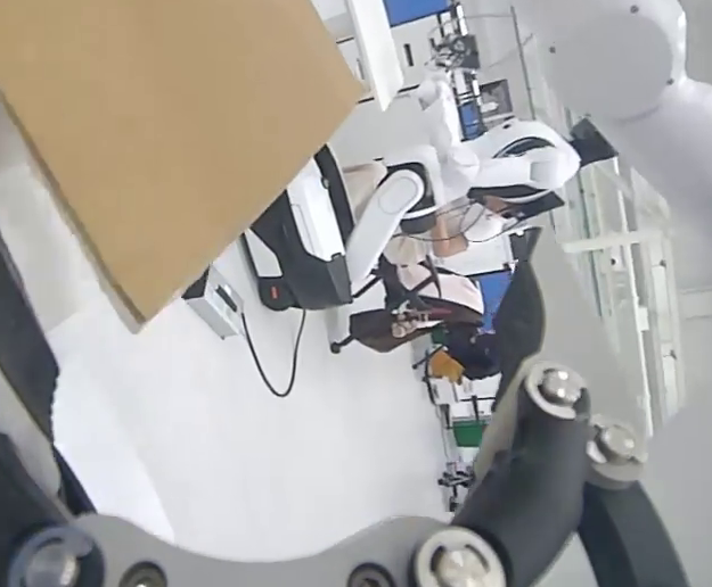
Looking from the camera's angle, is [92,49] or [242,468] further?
[242,468]

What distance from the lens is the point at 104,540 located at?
0.202 ft

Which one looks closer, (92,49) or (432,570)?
(432,570)

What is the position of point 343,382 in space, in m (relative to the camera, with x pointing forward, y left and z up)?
(2.769, 0.064, -0.429)

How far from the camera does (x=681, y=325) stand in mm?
5470

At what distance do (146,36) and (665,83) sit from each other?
0.40 m

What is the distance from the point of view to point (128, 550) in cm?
6.1

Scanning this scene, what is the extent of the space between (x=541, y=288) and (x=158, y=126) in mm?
94

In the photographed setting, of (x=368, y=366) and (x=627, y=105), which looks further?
(x=368, y=366)

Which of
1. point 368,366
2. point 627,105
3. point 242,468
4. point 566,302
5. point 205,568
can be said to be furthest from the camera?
point 368,366

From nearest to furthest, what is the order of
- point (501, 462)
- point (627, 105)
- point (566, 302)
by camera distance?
1. point (501, 462)
2. point (566, 302)
3. point (627, 105)

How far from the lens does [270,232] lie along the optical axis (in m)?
1.94

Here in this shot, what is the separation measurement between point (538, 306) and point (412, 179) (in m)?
1.93

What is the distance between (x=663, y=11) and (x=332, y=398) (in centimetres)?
234.7

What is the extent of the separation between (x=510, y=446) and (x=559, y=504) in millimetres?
10

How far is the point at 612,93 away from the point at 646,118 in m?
0.03

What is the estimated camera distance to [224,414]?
5.684 ft

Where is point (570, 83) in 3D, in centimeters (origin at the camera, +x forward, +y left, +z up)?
(44.2, -16.9, 16.6)

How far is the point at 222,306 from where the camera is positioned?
1.72 metres

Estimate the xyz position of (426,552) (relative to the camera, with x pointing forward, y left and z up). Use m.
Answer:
(0.064, -0.007, -0.027)

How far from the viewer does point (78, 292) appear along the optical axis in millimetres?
336

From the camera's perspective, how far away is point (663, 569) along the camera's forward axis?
0.08m

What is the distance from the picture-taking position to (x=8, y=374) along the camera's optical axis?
8.4 cm
